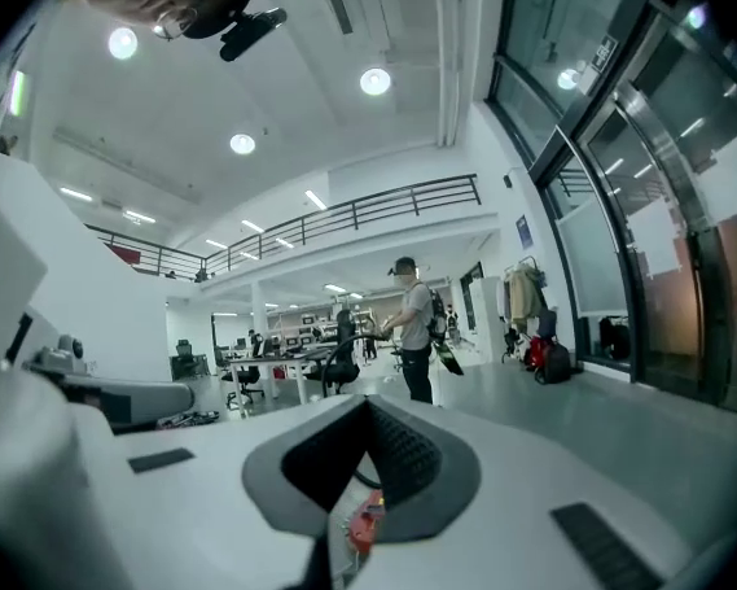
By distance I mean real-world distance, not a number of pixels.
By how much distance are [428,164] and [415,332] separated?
161.02 inches

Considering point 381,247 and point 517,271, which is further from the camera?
point 381,247

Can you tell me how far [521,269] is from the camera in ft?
7.377

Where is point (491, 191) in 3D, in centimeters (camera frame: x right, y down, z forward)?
(231.7, -196.2, 308.5)

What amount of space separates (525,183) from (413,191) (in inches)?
88.36

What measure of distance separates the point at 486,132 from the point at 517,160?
0.823 m

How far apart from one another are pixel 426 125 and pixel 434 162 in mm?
956

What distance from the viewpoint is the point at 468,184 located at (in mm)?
3582

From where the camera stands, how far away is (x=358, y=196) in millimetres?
4191

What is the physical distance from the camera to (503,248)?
127.04 inches

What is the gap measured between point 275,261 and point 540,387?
511.6 cm

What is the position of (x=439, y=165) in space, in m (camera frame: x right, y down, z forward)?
(1.614, -2.943, 3.826)

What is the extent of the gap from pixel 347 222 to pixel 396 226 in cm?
121.1

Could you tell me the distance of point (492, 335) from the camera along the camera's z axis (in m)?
3.462

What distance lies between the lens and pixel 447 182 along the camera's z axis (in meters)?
3.716

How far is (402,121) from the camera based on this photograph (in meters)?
3.556

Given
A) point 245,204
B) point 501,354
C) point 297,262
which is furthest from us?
point 245,204

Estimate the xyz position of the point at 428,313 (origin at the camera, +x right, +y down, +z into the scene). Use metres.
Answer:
(0.541, 0.164, 1.721)

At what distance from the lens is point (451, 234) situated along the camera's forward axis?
133.55 inches

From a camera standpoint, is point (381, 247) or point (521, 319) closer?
point (521, 319)

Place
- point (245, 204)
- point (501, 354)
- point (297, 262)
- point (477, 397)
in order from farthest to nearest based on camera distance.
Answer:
point (245, 204)
point (297, 262)
point (501, 354)
point (477, 397)

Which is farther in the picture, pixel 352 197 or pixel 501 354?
pixel 352 197

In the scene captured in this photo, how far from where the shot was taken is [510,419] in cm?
133.2
